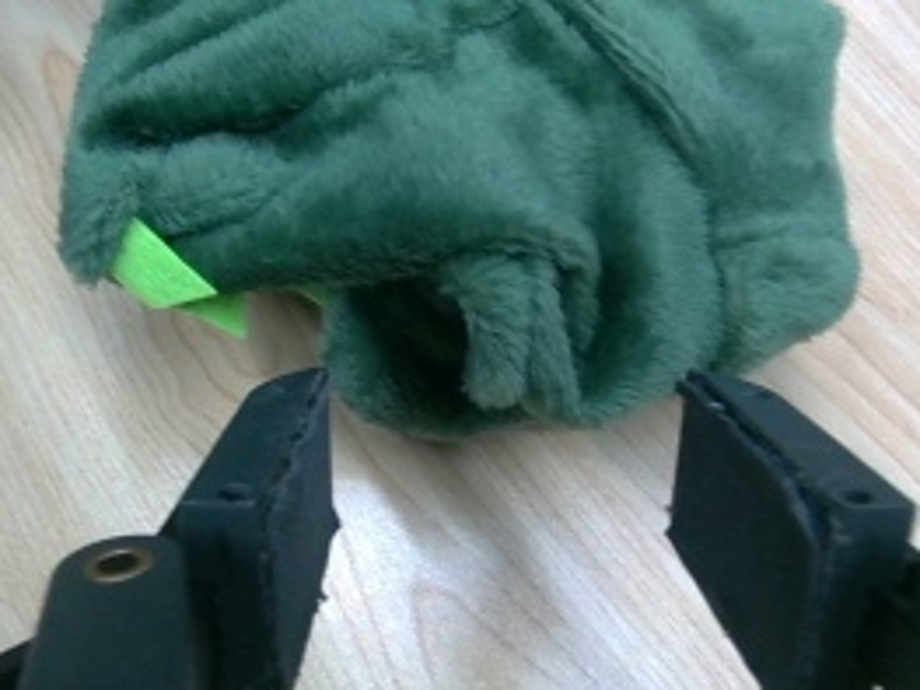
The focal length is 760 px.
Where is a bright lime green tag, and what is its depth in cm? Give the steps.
Position in the image: (155, 274)
Opposite edges: (124, 248), (244, 339)
Size in pixels = √((244 − 124)² + (339 − 248)²) = 151 px
Real size ≈ 2.3 cm
Depth = focal length × real size / size in pixels = 760 × 2.3 / 151 = 11.6 cm
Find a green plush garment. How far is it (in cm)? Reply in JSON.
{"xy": [498, 141], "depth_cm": 11.0}
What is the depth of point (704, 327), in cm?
12.4
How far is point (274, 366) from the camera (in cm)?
15.8
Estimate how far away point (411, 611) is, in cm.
14.2
